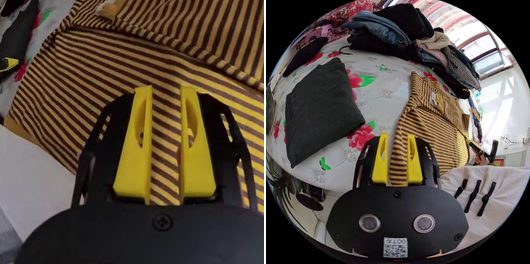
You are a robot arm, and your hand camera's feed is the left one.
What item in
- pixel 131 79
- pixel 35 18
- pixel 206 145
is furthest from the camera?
pixel 35 18

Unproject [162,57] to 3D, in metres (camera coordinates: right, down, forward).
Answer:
(0.047, -0.115, 0.238)

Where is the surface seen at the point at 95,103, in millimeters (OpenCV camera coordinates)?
(-64, -48, 287)

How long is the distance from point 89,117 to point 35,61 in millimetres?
275

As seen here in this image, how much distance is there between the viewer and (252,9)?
158mm

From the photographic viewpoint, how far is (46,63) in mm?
372

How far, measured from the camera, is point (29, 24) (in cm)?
47.2

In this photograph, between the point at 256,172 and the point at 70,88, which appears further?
the point at 70,88

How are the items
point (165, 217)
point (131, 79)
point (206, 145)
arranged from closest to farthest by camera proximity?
point (165, 217) → point (206, 145) → point (131, 79)

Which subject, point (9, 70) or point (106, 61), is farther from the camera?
point (9, 70)

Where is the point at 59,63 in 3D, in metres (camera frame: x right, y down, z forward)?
(-0.175, -0.149, 0.349)

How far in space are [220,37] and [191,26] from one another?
50 millimetres

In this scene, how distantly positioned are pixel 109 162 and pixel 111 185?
11 millimetres

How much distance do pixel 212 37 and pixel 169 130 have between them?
14.9cm

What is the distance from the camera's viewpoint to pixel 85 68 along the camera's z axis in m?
0.314

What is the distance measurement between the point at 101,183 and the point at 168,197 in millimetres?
170

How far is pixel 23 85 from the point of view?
0.398 meters

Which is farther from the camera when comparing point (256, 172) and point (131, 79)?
point (131, 79)

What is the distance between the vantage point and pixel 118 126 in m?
0.090

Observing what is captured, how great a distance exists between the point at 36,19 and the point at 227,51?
668mm

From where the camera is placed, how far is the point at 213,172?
0.215 feet

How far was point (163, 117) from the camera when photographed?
0.753 ft

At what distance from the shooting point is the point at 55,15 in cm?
42.5
